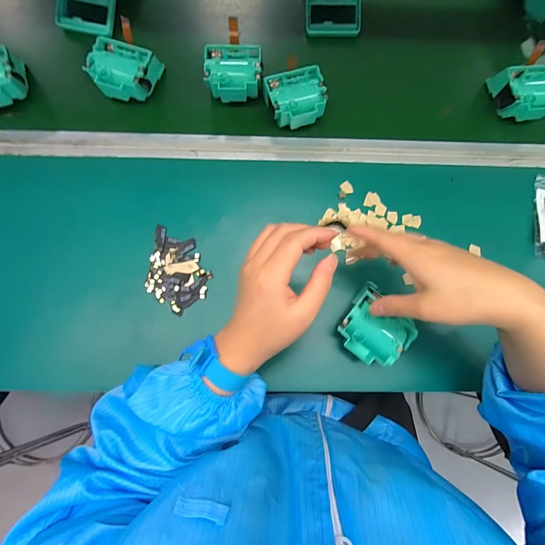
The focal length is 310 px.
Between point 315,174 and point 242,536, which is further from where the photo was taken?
point 315,174

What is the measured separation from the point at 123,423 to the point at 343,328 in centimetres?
25.1

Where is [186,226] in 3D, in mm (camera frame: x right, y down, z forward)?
(-111, -58, 408)

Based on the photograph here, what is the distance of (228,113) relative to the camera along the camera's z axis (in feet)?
1.521

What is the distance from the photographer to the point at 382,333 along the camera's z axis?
1.132ft

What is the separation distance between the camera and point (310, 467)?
0.240 m

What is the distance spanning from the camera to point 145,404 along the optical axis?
281 mm

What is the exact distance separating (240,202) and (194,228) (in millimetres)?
70

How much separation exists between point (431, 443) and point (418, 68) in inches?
41.40

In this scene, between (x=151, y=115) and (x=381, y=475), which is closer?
(x=381, y=475)

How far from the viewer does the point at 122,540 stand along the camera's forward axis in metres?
0.194

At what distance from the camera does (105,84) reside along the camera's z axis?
431 mm

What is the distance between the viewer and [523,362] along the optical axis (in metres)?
0.259

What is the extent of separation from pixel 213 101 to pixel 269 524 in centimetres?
49.7

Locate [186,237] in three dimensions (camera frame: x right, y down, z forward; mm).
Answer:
(-110, -43, 405)

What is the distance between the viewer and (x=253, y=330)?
0.877 feet

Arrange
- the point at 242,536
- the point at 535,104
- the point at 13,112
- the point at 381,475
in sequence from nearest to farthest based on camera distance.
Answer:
the point at 242,536 < the point at 381,475 < the point at 535,104 < the point at 13,112

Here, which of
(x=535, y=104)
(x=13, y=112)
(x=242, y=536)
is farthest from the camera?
(x=13, y=112)

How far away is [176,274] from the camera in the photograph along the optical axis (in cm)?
39.0

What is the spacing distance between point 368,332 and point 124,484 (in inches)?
11.06

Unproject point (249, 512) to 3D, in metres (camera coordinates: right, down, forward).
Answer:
(-0.018, 0.182, 0.223)

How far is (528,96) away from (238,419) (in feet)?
1.794

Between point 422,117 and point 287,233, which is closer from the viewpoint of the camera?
point 287,233
